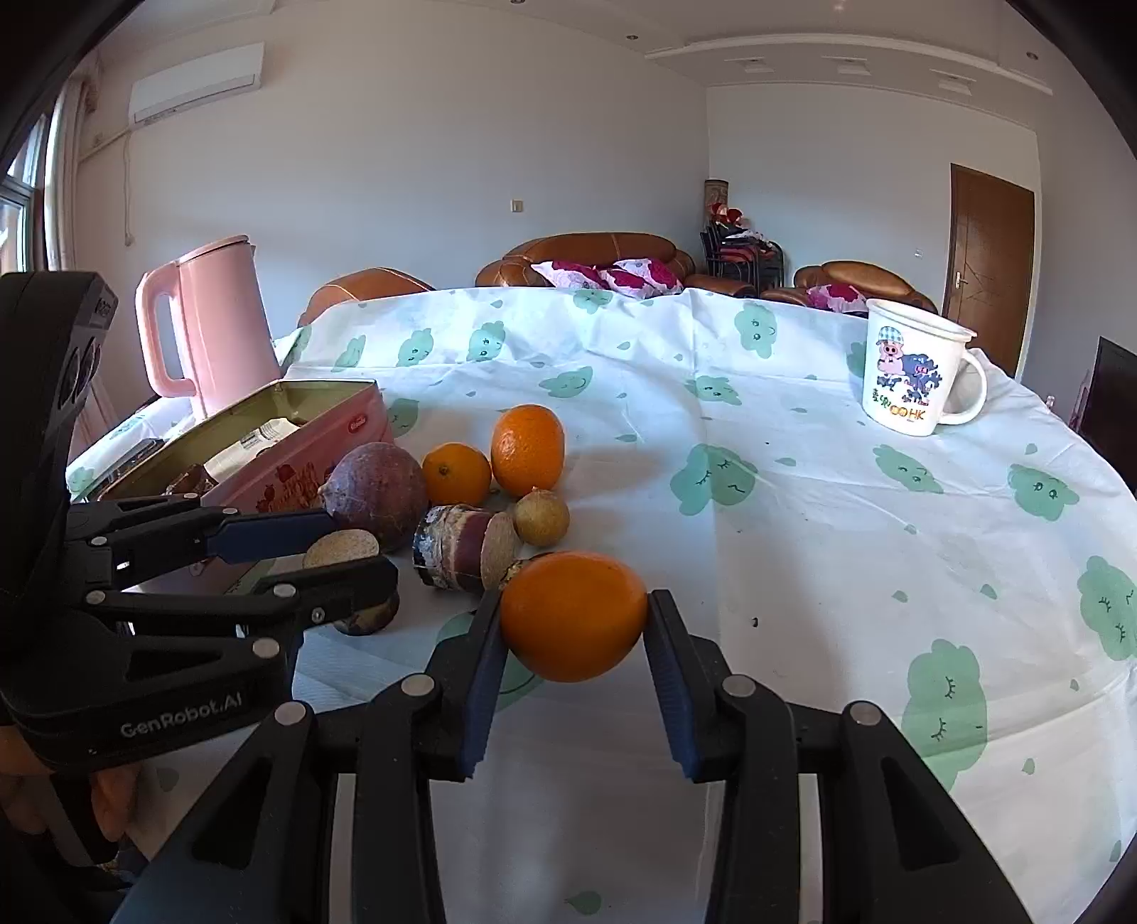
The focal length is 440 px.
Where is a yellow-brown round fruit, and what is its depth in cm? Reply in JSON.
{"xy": [574, 610], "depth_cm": 10.2}
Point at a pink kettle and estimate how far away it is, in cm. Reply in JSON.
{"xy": [222, 335], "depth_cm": 37.2}
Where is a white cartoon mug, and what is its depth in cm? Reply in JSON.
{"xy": [914, 351], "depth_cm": 24.3}
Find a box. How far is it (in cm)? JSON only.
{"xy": [337, 415], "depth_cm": 23.1}
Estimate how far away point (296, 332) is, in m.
0.523
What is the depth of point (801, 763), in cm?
5.9
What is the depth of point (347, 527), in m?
0.164
